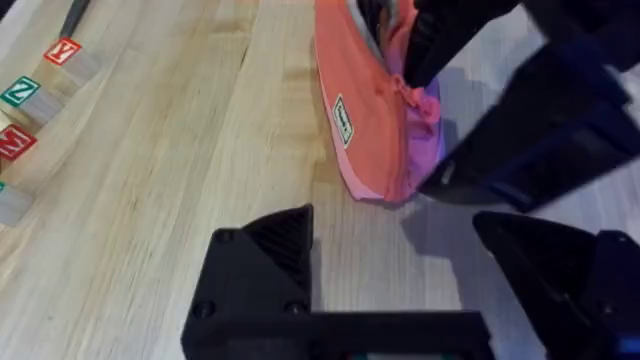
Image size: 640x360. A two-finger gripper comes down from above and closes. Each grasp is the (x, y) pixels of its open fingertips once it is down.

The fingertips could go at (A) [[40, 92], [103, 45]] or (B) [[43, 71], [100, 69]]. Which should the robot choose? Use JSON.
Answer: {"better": "B", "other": "blocked"}

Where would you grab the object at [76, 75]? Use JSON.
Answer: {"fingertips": [[52, 85], [91, 47]]}

